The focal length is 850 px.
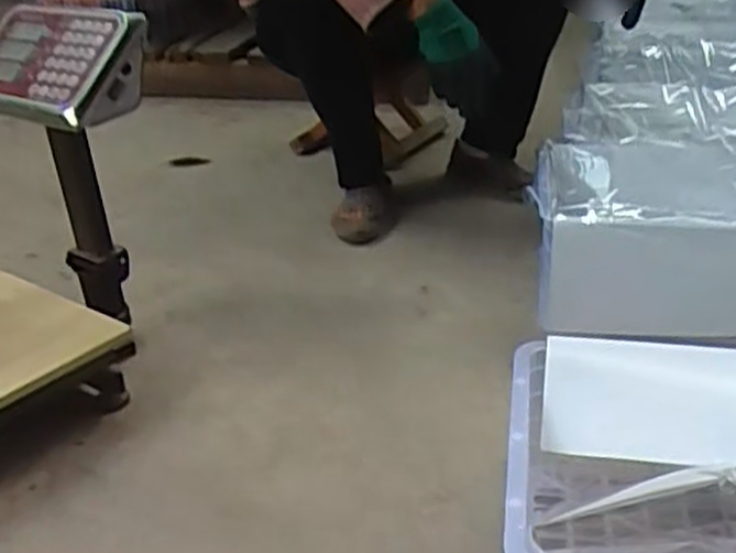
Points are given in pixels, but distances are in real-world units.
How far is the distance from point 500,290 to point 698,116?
1.711ft

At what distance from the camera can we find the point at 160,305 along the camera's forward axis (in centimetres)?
135.9

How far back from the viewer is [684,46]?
6.407 ft

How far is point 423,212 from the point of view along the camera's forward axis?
68.57 inches

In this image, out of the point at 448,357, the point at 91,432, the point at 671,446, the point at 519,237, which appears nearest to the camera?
the point at 671,446

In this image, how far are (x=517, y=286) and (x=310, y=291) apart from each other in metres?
0.336

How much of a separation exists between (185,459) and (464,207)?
0.899 metres

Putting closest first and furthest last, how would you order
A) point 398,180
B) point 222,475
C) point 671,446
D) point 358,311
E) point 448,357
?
point 671,446 → point 222,475 → point 448,357 → point 358,311 → point 398,180

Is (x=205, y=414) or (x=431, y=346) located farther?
(x=431, y=346)

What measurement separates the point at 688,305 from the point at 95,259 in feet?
2.700

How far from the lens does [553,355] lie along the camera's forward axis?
2.841 feet

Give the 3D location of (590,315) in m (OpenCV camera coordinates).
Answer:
(0.326, 0.057, 1.241)

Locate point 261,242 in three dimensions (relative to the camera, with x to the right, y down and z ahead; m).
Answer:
(-0.191, -0.060, 1.531)

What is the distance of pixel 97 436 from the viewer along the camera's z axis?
1050 mm

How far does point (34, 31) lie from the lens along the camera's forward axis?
1.088 meters

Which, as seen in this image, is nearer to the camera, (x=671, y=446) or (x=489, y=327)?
(x=671, y=446)

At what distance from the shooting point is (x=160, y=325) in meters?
1.296

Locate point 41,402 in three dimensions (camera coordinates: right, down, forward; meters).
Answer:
(-0.415, 0.160, 1.090)

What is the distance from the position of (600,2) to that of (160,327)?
1.168 metres

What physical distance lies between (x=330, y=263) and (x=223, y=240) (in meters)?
0.233

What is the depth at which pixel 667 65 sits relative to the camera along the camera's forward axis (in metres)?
1.768

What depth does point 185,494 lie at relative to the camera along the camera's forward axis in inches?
36.26

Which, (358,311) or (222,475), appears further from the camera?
(358,311)
